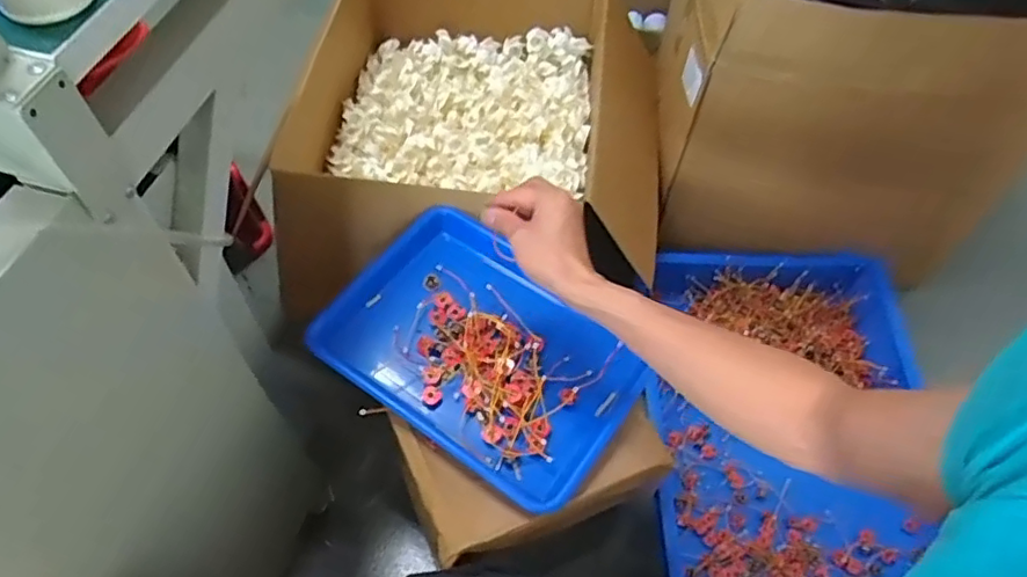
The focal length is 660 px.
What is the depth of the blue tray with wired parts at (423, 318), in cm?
74.6
